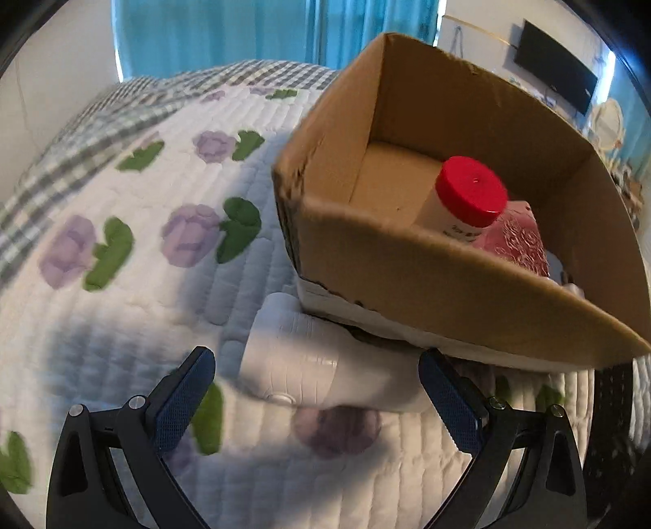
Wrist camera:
Point x=254, y=417 has a depth from the camera of 11 centimetres.
Point x=407, y=318 has a depth from the camera of 8 centimetres.
The red cap located at x=467, y=195 has a depth from the camera of 9 centimetres.
The box located at x=447, y=285 has a depth from the camera of 5 centimetres.
